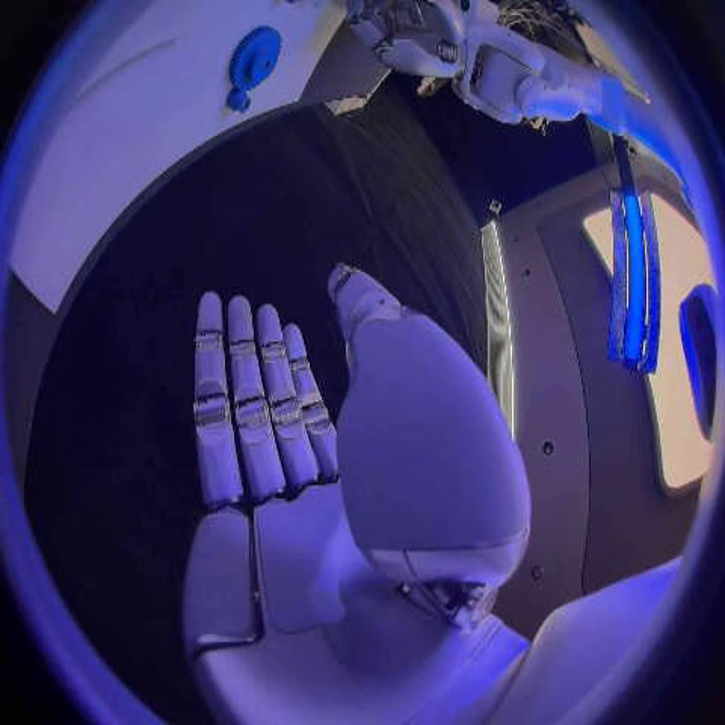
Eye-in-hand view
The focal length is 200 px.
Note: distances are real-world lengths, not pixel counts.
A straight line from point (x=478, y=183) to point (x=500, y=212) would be 0.5m long.
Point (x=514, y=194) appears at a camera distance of 1.9m.
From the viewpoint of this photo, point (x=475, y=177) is 1.9m away.
